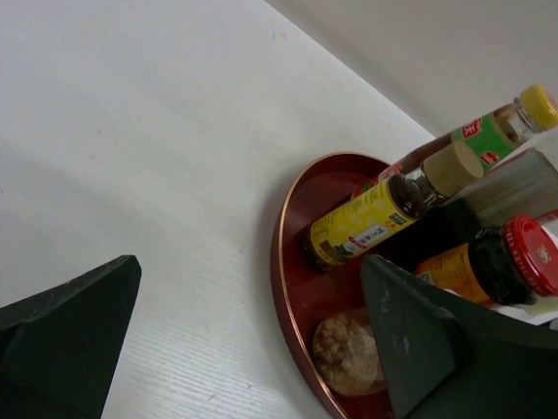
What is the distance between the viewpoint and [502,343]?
0.064m

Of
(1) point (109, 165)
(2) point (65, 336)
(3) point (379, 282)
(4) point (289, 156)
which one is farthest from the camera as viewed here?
(4) point (289, 156)

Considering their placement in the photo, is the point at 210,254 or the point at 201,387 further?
the point at 210,254

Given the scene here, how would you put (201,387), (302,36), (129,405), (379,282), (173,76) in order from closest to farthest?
(379,282) → (129,405) → (201,387) → (173,76) → (302,36)

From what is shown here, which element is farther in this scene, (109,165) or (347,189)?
(347,189)

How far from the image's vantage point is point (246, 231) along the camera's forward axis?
316mm

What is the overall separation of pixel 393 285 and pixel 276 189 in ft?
0.822

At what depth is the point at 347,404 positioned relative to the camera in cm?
28.7

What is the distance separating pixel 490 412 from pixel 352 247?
0.779 ft

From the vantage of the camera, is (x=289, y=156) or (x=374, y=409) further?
(x=289, y=156)

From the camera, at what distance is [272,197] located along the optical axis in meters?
0.352

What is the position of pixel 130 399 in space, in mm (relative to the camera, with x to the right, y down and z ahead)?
(-86, 109, 210)

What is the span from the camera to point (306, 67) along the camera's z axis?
1.625 feet

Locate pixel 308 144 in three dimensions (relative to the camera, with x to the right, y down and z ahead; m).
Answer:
(0.032, -0.070, 0.420)

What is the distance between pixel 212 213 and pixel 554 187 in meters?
0.278

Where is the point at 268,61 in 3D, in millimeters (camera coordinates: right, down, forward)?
(-13, -173, 451)

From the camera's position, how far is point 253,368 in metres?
0.263

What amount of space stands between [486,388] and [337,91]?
48.6cm

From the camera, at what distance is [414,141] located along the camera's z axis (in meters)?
0.574

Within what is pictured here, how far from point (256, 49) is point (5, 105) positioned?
0.928 feet

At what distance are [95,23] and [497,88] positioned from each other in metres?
0.547

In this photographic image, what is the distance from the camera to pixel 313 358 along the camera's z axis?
292mm

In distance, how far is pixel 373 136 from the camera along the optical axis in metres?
0.510
